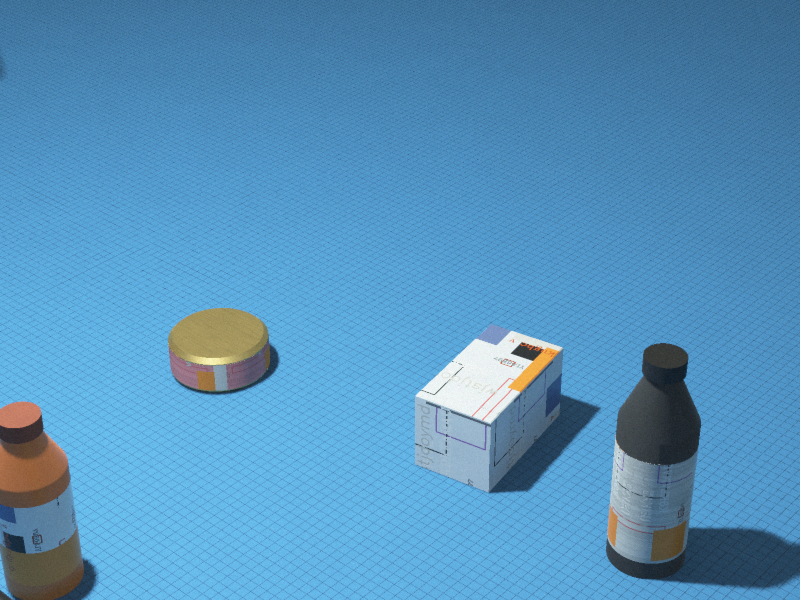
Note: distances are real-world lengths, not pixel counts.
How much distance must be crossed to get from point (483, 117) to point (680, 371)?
765 millimetres

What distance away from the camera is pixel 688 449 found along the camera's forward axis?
1066 millimetres

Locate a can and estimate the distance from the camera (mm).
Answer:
(219, 350), 1307 mm

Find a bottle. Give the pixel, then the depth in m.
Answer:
[654, 469], 1.068 m

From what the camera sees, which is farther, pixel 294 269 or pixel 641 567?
pixel 294 269

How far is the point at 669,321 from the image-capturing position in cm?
140.5

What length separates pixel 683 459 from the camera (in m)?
1.068

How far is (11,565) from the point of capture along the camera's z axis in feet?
3.583

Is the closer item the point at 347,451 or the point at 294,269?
the point at 347,451

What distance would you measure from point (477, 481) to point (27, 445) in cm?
34.6

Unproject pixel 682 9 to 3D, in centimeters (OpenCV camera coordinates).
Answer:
(36.4, -37.4, 202.7)

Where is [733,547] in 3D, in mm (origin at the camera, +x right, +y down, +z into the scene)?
(244, 181, 1149)

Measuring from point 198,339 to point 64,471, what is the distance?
27.1cm

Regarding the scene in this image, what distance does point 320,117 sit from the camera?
5.780 ft

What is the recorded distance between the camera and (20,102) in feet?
5.900

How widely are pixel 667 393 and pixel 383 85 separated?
34.06 inches

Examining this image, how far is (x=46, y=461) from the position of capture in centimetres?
105.8

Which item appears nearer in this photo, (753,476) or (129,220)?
(753,476)

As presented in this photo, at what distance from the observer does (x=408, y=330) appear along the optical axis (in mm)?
1395
